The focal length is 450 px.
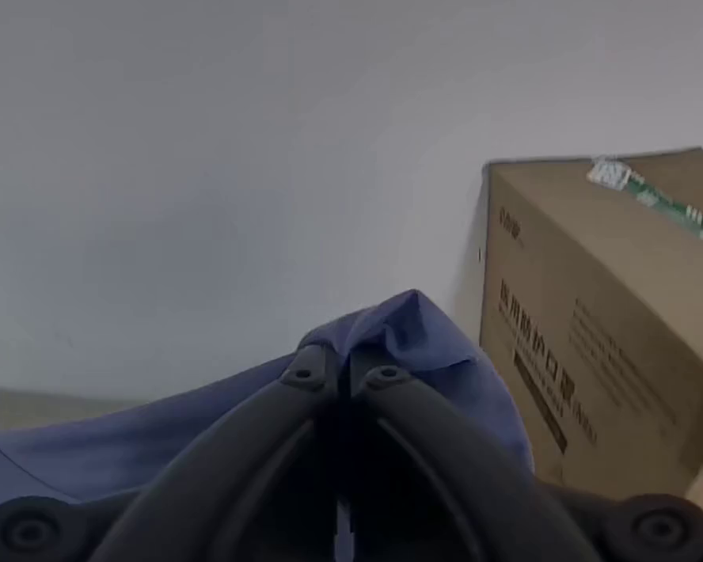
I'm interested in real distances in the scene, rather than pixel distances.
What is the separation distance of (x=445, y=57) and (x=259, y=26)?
31.6 centimetres

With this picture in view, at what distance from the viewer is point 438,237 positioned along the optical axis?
842 millimetres

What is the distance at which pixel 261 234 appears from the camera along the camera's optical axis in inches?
31.82

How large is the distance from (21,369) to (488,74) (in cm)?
125.9

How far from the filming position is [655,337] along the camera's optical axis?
37.4cm

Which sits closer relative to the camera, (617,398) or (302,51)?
(617,398)

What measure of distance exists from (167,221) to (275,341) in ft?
1.078

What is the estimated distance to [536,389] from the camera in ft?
2.231

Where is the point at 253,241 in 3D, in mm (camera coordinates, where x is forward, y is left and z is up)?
(813, 179, 70)

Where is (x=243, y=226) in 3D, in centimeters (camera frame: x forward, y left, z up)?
(79.8, 19.6, 9.4)

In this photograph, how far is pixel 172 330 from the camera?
90.0 cm

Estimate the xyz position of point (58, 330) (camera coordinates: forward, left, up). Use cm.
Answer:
(89.3, 65.7, -14.9)

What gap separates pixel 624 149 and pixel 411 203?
0.458 m

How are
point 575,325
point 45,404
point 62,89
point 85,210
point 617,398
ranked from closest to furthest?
point 617,398 → point 575,325 → point 62,89 → point 85,210 → point 45,404

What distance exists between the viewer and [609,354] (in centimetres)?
46.2

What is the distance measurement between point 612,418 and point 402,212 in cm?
50.1

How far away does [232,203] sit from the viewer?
2.537 feet

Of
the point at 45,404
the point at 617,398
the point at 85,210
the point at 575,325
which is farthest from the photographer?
the point at 45,404

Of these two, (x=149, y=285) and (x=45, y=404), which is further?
(x=45, y=404)

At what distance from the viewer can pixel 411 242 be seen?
841mm

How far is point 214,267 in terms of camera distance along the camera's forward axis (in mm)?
835

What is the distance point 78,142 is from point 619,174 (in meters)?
0.988

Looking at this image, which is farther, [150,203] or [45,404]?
[45,404]
